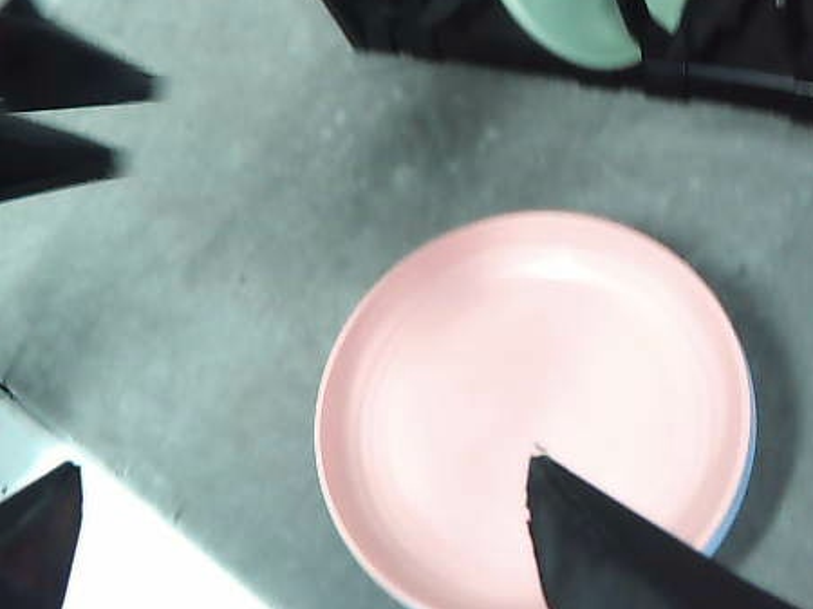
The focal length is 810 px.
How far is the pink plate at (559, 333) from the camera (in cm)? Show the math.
Actual size: about 20.2 cm
Edge pixels: (339, 528), (722, 309)
Size in pixels = sqrt((722 - 339)^2 + (528 - 309)^2) = 441 px
Distance = focal length * actual size / size in pixels = 810 * 20.2 / 441 = 37.1 cm
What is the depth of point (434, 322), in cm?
44.4
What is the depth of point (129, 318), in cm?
59.8
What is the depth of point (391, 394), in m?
0.44
